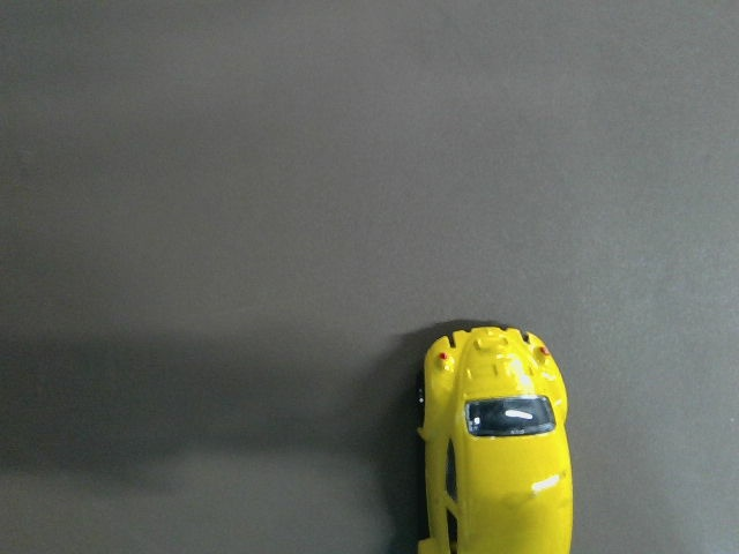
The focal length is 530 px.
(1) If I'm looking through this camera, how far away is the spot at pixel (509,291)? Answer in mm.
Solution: 186 mm
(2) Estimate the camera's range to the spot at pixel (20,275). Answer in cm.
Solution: 17.4 cm
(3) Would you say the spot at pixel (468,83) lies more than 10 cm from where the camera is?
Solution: yes
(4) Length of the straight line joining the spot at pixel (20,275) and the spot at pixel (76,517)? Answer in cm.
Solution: 8.6 cm
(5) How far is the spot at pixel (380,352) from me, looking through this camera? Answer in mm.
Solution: 186 mm
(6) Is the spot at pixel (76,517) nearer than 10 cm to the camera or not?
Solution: no
